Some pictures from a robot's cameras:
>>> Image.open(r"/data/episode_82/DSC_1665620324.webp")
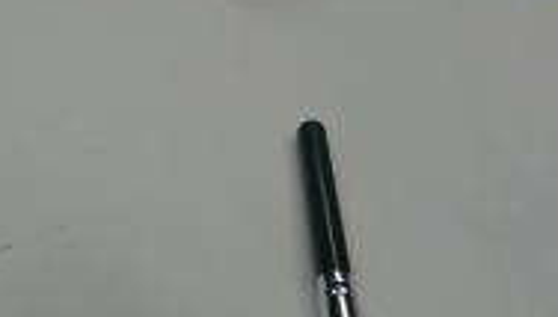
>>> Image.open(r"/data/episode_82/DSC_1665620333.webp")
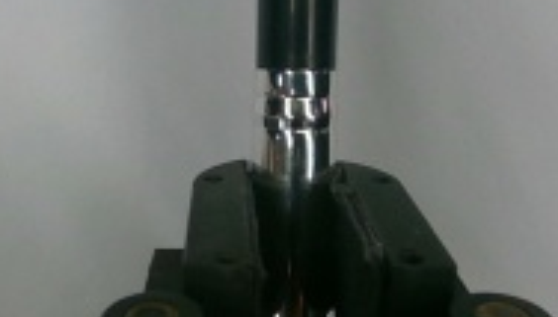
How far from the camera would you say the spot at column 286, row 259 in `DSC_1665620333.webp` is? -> 9 centimeters from the camera.
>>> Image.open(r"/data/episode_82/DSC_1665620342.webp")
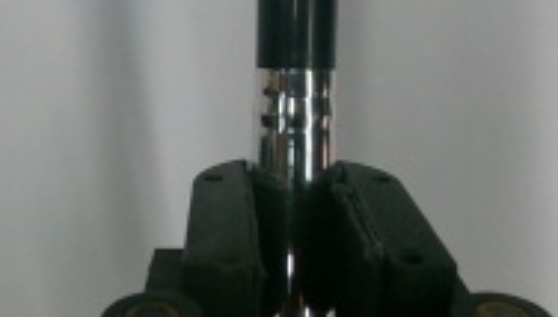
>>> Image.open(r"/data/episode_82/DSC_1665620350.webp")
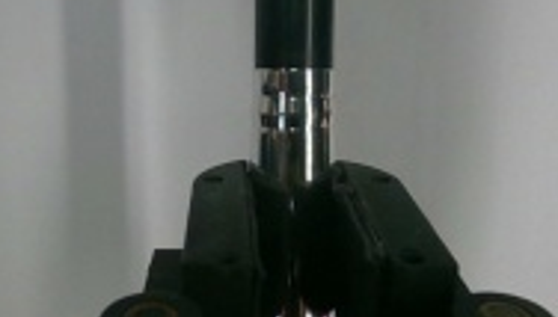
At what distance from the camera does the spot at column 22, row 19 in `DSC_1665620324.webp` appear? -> Maybe 27 centimeters.
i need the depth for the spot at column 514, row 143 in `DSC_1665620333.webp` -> The depth is 16 centimeters.
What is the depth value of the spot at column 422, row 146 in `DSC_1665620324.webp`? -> The camera is 29 centimeters from the spot at column 422, row 146 in `DSC_1665620324.webp`.
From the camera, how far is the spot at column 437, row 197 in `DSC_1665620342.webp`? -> The camera is 18 centimeters from the spot at column 437, row 197 in `DSC_1665620342.webp`.
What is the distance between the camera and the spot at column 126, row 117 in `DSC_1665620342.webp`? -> That's 16 centimeters.
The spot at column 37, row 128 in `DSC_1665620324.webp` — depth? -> The camera is 23 centimeters from the spot at column 37, row 128 in `DSC_1665620324.webp`.
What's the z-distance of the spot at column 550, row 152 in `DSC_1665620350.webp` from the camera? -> That's 19 centimeters.
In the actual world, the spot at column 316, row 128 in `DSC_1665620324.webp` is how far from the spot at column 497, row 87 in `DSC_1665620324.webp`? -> Around 12 centimeters.
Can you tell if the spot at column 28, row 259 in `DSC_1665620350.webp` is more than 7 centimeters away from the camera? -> yes
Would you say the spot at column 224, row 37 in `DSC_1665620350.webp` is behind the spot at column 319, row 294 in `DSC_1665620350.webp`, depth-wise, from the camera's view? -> yes
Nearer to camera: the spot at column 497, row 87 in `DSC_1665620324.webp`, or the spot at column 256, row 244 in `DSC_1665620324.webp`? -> The spot at column 256, row 244 in `DSC_1665620324.webp` is closer.
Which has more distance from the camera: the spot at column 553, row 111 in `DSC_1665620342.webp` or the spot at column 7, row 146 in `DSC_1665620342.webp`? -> The spot at column 553, row 111 in `DSC_1665620342.webp` is farther.
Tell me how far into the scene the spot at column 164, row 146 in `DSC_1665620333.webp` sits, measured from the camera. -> About 14 centimeters.
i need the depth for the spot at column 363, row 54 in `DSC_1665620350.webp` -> It's 17 centimeters away.
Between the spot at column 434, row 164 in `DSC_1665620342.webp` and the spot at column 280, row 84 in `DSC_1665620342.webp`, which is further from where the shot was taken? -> The spot at column 434, row 164 in `DSC_1665620342.webp`, I'd say.
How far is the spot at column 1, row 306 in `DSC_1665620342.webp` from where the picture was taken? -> 16 centimeters or so.
